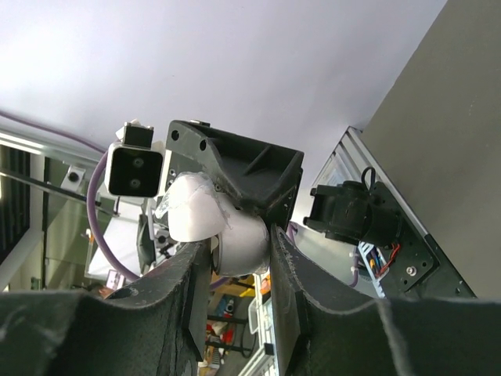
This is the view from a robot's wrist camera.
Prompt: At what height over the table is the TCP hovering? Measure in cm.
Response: 32.7 cm

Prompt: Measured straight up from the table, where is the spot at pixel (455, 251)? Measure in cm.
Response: 0.0 cm

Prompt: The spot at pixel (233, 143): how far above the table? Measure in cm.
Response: 33.1 cm

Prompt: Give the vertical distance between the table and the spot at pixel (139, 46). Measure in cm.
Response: 48.9 cm

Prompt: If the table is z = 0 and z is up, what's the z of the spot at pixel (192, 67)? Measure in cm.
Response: 38.3 cm

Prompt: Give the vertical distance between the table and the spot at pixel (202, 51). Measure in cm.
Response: 37.3 cm

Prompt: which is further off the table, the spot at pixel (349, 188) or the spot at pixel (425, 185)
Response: the spot at pixel (349, 188)

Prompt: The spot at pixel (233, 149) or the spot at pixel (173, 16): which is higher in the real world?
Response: the spot at pixel (173, 16)

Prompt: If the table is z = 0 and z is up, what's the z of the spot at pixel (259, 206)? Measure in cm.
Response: 32.6 cm

